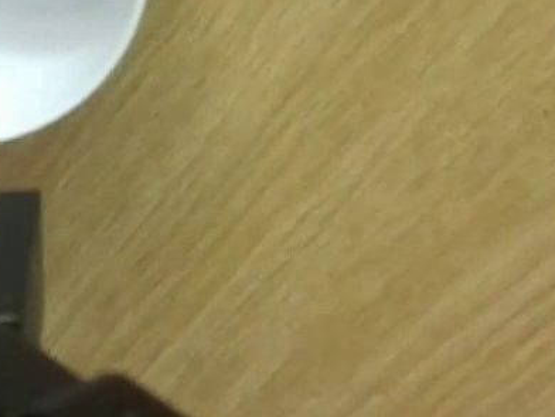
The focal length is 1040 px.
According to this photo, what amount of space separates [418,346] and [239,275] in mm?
48

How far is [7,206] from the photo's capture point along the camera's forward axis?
145 mm

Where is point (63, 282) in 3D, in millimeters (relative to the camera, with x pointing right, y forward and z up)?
(-56, 267, -19)

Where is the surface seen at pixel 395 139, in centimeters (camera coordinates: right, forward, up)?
(2.7, 24.6, 1.6)

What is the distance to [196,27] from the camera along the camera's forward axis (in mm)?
235

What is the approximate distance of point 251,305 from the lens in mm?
269

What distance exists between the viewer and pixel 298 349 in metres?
0.28

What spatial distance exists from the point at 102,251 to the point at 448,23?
10.1cm

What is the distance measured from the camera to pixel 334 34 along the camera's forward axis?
9.25 inches

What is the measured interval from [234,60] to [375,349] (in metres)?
0.09

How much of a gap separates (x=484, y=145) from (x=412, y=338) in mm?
55

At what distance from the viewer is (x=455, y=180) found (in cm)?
25.1

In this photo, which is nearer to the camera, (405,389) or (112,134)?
(112,134)

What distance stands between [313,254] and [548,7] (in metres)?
0.08

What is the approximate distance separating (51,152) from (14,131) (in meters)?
0.08

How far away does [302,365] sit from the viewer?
0.28 metres

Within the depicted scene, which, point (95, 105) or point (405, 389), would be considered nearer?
point (95, 105)

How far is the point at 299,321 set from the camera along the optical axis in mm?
271

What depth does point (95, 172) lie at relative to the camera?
25.2cm

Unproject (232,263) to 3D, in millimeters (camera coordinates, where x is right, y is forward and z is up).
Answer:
(-12, 263, -13)
